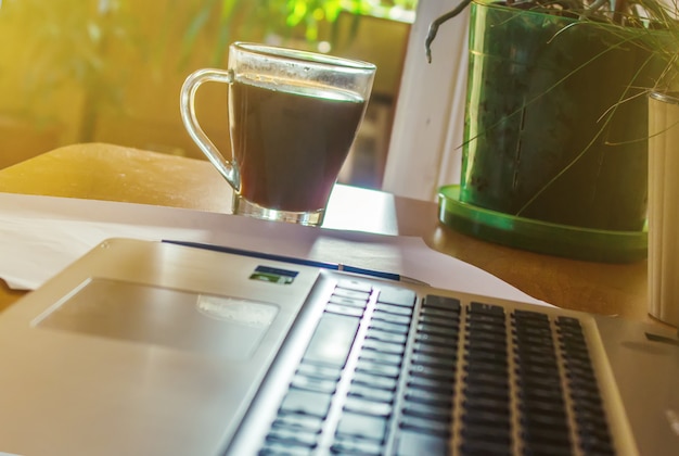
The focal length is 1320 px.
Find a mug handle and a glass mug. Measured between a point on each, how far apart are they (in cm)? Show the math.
Mug handle: pixel (195, 126), depth ~ 79.8 cm
Glass mug: pixel (282, 127), depth ~ 74.5 cm
Gap in the image plane ~ 5.5 cm
Depth gap = 79.8 - 74.5 = 5.3 cm
Total distance = sqrt(gap in the image plane**2 + depth gap**2) = sqrt(5.5**2 + 5.3**2) = 7.6 cm
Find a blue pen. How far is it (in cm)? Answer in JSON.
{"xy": [295, 261], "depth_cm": 65.4}
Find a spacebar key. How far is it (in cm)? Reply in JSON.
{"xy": [332, 340], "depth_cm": 52.6}
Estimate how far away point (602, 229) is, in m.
0.81
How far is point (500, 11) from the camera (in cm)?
78.9
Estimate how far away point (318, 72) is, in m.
0.75
